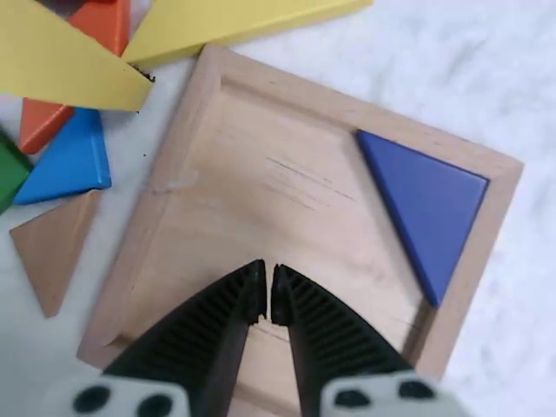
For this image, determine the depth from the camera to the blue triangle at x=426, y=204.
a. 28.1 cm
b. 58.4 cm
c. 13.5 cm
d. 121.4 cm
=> c. 13.5 cm
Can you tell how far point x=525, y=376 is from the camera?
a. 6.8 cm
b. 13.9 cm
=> b. 13.9 cm
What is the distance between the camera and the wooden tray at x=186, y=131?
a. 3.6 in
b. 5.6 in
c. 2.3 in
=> b. 5.6 in
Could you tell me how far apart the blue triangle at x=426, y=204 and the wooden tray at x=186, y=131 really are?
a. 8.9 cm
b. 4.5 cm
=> a. 8.9 cm
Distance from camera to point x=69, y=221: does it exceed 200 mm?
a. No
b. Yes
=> a. No
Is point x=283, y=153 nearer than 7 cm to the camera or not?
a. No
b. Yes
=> a. No
